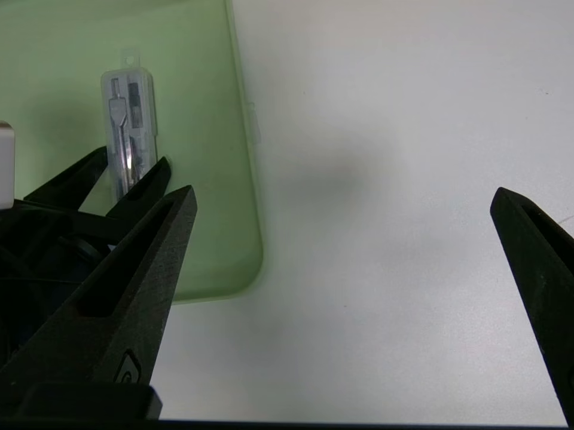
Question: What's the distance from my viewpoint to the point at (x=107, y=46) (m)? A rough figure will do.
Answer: 0.31

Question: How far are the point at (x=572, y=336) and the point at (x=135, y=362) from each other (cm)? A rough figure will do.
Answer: 9

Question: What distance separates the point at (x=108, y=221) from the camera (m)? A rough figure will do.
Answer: 0.23

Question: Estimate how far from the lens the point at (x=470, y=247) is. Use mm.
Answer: 258

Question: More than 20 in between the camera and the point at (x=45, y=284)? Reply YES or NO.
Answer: NO

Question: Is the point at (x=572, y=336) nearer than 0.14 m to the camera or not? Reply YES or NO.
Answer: YES

